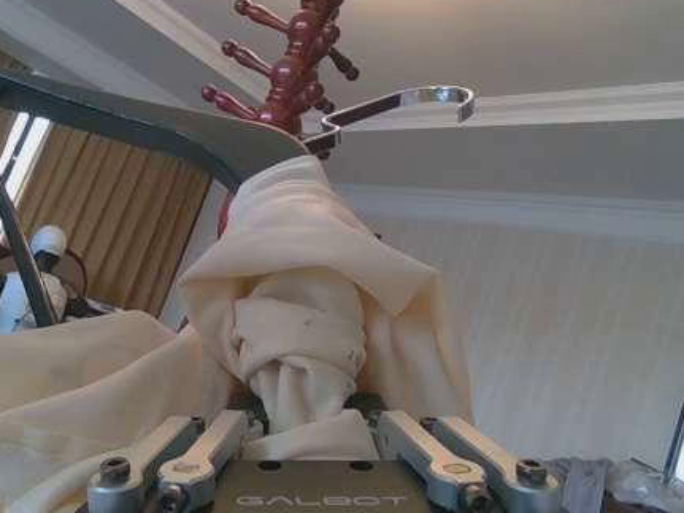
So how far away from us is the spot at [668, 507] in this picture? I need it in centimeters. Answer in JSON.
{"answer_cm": 282.9}
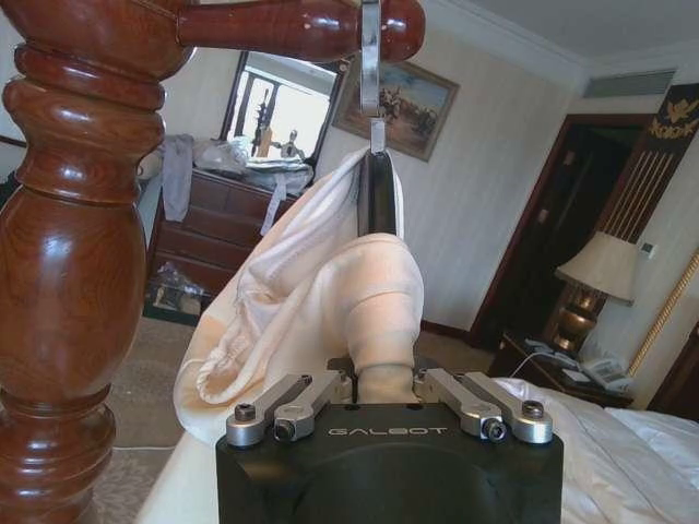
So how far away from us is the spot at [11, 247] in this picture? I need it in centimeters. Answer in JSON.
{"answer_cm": 21.7}
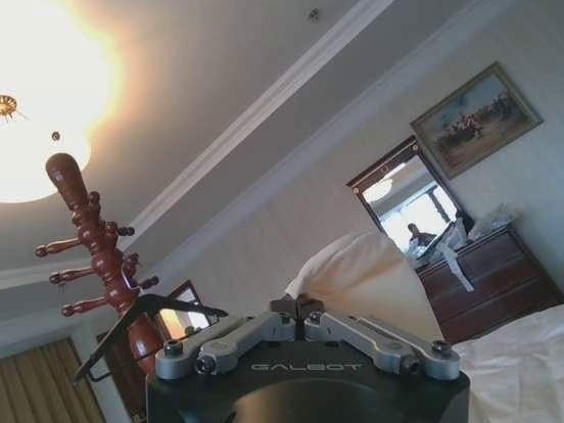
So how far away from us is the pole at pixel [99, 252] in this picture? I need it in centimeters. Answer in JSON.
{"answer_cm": 105.1}
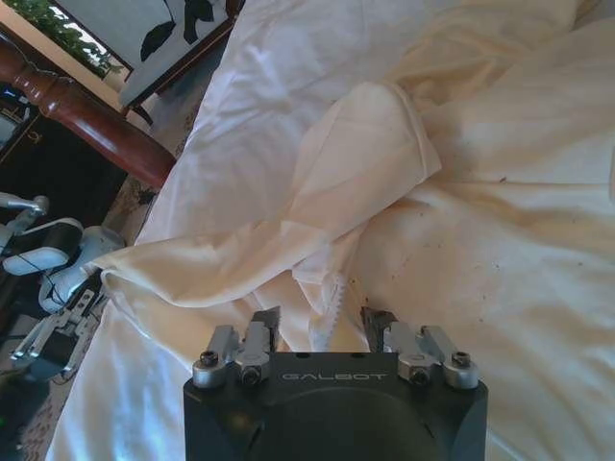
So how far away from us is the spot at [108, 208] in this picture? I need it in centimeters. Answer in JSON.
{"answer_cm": 318.5}
